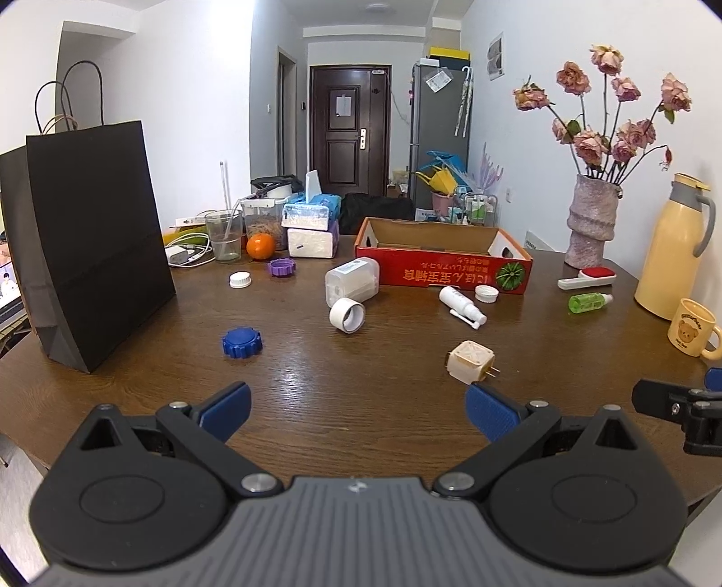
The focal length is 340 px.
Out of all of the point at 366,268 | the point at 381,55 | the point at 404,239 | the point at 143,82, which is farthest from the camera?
the point at 381,55

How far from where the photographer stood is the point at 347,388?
38.1 cm

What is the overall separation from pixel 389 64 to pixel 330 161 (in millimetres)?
1763

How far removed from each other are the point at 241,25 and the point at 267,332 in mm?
3126

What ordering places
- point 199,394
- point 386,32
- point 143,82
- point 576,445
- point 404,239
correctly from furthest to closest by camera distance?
point 386,32, point 143,82, point 404,239, point 199,394, point 576,445

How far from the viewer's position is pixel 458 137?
2952 mm

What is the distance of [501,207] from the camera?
2155 millimetres

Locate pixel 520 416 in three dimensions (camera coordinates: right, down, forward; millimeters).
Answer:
(52, 37, 96)

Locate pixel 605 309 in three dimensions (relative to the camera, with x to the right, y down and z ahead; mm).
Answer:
(505, 16, 561)

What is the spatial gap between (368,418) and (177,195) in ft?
10.972

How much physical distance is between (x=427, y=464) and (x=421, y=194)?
10.659 ft

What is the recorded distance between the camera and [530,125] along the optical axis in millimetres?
1559

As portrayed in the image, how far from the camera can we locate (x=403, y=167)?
474.9 cm

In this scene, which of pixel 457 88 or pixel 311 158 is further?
pixel 311 158

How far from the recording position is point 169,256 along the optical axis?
26.91 inches

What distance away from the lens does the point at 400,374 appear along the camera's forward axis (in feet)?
1.325

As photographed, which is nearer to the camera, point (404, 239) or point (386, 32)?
point (404, 239)

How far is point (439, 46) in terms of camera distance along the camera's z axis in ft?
9.871

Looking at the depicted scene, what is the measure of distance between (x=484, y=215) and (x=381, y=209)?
2.366ft

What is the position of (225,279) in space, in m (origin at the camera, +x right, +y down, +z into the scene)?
(-0.269, -0.043, 0.639)

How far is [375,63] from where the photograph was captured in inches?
158.31

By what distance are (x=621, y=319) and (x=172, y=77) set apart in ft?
11.954

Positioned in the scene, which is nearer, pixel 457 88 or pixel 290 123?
pixel 457 88
